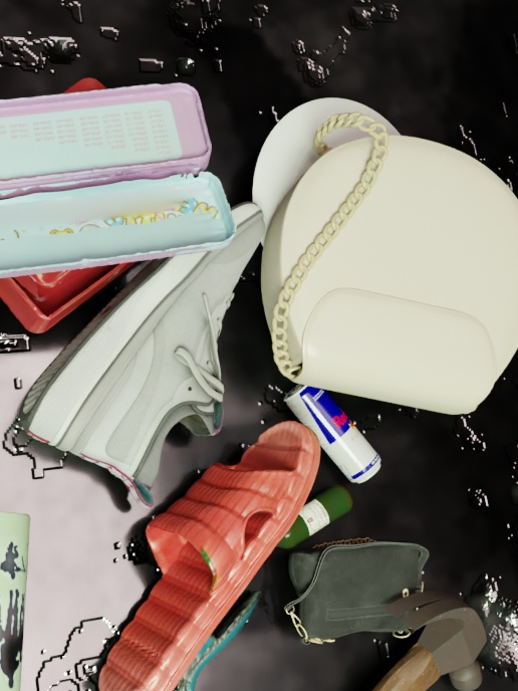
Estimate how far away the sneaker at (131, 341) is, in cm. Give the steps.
Edge pixels: (260, 208), (47, 446)
Actual span across the line of sight ≈ 24.9 cm
Span in pixels = √((260 − 47)² + (446 − 208)²) = 319 px
Focal length ≈ 920 px
Distance from the camera = focal length × actual span / span in pixels = 920 × 24.9 / 319 = 71.8 cm
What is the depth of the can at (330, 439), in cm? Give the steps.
Edge pixels: (296, 386), (371, 477)
Actual span across the line of sight ≈ 9.9 cm
Span in pixels = √((371 − 296)² + (477 − 386)²) = 118 px
Distance from the camera = focal length × actual span / span in pixels = 920 × 9.9 / 118 = 77.2 cm
